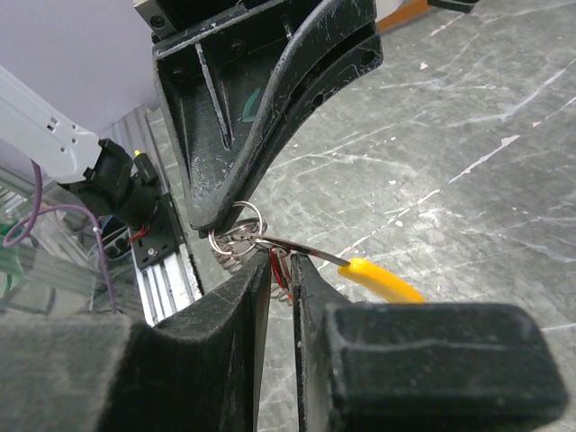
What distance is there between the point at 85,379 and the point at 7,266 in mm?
828

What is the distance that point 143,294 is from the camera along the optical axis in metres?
0.507

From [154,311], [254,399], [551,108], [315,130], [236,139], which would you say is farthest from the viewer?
[315,130]

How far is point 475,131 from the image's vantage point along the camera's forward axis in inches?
17.23

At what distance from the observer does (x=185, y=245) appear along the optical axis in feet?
1.725

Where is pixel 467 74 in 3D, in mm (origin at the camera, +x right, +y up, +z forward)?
(238, 192, 484)

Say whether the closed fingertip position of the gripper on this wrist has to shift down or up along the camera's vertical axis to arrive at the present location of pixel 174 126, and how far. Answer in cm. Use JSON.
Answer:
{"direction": "up", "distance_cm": 5.6}

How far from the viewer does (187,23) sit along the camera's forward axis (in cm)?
17.0

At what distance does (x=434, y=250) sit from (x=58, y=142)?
445 mm

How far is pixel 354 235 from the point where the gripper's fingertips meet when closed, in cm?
29.3

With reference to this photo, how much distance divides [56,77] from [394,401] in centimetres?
81.1

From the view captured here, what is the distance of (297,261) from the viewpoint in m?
0.129

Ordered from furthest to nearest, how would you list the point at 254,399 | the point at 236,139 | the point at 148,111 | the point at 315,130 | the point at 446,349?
1. the point at 148,111
2. the point at 315,130
3. the point at 236,139
4. the point at 254,399
5. the point at 446,349

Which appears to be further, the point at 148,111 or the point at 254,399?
the point at 148,111

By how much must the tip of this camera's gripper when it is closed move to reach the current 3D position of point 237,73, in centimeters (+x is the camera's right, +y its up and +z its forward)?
(-2.3, 8.0, 0.9)

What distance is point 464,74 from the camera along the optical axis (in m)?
0.485

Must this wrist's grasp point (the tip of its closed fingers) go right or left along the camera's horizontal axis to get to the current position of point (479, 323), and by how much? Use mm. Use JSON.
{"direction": "right", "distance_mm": 20}

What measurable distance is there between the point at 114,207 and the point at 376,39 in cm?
44.6

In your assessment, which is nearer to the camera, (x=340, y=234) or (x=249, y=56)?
(x=249, y=56)

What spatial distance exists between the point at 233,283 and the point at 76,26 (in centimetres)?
70.6

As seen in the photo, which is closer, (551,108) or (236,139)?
(236,139)

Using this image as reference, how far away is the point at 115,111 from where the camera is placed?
2.430 feet

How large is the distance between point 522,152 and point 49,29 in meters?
0.742

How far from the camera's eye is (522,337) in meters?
0.032

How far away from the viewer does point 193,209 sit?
0.148 meters

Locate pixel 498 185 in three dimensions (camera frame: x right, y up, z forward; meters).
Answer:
(0.230, 0.031, 0.396)

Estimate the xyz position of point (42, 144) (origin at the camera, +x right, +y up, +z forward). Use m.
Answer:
(-0.287, 0.079, 0.398)
